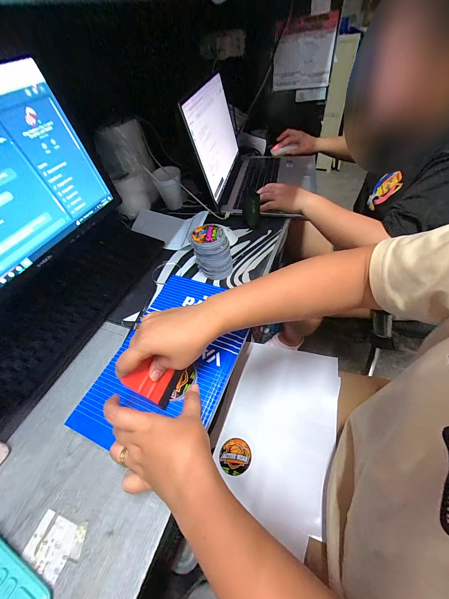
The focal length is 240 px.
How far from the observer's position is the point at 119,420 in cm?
25.9

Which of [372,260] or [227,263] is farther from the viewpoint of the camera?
[227,263]

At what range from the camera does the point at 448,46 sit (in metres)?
0.436

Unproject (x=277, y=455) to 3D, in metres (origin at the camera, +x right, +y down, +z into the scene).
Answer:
(0.096, 0.283, 0.440)

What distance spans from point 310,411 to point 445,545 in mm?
313

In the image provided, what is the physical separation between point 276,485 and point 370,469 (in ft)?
0.676

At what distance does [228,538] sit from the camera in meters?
0.191

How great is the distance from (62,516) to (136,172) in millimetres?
667

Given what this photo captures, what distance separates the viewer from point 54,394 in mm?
377

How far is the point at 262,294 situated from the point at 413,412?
184mm

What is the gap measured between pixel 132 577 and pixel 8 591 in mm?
117

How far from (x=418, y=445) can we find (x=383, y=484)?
5.6 centimetres

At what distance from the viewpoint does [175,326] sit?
0.280 m

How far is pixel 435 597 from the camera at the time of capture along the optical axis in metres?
0.149

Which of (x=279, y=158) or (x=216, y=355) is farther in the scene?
(x=279, y=158)

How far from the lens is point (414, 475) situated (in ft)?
0.658

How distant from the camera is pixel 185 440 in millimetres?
234

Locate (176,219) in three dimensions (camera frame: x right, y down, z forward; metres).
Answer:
(-0.127, -0.211, 0.640)

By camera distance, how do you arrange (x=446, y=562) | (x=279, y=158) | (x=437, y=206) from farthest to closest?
(x=279, y=158), (x=437, y=206), (x=446, y=562)

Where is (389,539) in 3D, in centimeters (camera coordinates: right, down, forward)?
(13.5, 19.5, 19.7)

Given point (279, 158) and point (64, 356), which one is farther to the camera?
point (279, 158)

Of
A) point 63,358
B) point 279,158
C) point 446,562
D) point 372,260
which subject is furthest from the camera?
point 279,158

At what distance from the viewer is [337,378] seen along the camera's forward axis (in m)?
0.480
